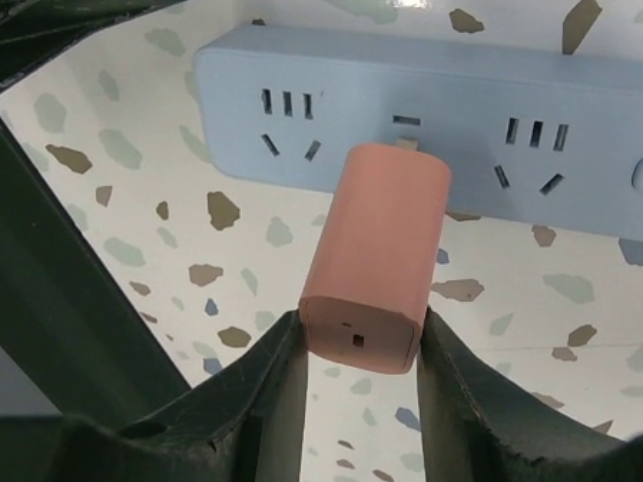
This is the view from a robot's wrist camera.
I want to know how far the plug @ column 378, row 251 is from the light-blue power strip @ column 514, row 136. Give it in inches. roughly 2.2 in
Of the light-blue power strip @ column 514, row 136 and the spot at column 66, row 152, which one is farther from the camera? The farther one is the spot at column 66, row 152.
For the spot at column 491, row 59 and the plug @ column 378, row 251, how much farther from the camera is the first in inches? by 1.2 in
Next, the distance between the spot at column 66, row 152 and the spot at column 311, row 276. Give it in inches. About 6.5 in.
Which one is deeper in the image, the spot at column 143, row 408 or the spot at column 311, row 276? The spot at column 143, row 408 is farther.
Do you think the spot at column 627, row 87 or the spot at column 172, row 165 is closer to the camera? The nearer one is the spot at column 627, row 87.
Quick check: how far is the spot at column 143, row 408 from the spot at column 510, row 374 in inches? Roughly 8.8 in.
